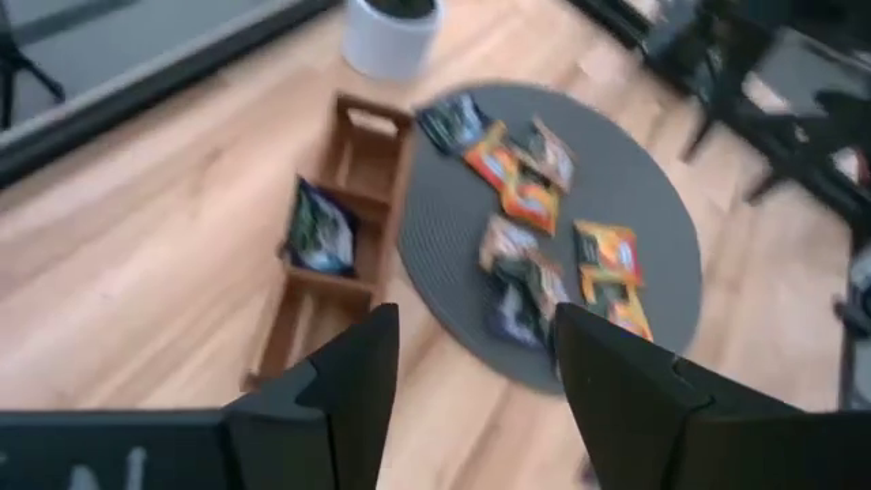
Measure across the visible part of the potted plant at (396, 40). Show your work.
True size ≈ 9.1 cm
Opposite edges: (343, 40), (432, 40)
Apparent size = 432 - 343 = 89 px
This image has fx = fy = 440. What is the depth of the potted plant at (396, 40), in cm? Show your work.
Depth = focal length · true size / apparent size = 440 · 9.1 / 89 = 45.0 cm
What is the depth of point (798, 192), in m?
0.65
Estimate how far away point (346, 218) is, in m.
0.36
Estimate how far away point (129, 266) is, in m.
0.32
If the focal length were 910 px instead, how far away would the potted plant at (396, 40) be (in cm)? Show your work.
Depth = focal length · true size / apparent size = 910 · 9.1 / 89 = 93.0 cm
